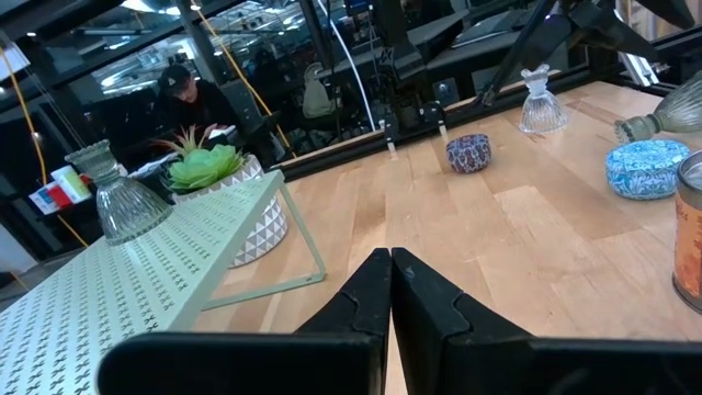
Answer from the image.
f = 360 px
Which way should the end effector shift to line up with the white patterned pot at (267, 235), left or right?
left
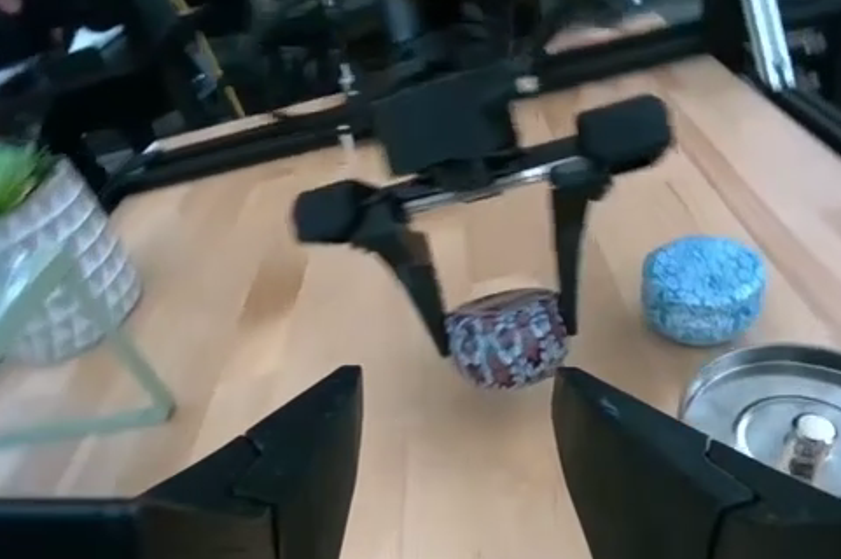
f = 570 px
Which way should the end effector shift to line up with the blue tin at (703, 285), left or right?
right
